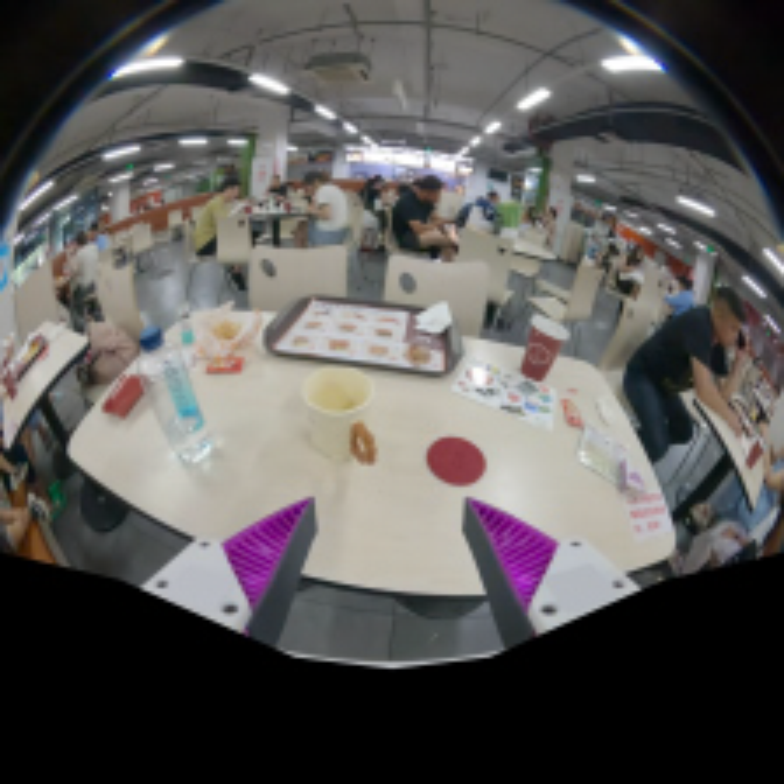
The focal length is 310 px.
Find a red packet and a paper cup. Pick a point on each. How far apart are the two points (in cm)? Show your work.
Red packet: at (236, 362), depth ≈ 55.6 cm
Paper cup: at (337, 397), depth ≈ 43.4 cm
Difference across the image ≈ 24.5 cm
Depth difference = 55.6 − 43.4 = 12.2 cm
Total distance = √(difference across the image² + depth difference²) = √(24.5² + 12.2²) = 27.4 cm
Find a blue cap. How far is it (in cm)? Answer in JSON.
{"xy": [152, 337], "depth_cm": 26.0}
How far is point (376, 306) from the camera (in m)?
0.795
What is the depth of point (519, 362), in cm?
68.2
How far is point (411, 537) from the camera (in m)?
0.340
